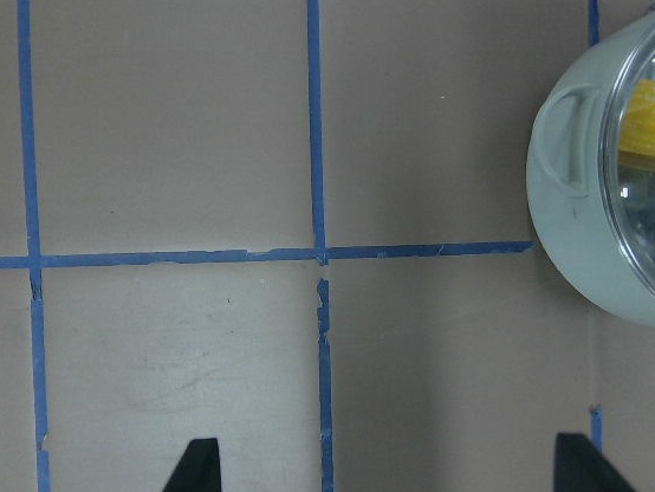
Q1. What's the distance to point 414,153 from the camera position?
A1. 46.9 cm

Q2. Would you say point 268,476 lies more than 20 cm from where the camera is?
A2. yes

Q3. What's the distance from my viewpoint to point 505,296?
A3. 47.2 cm

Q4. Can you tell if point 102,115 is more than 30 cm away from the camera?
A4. yes

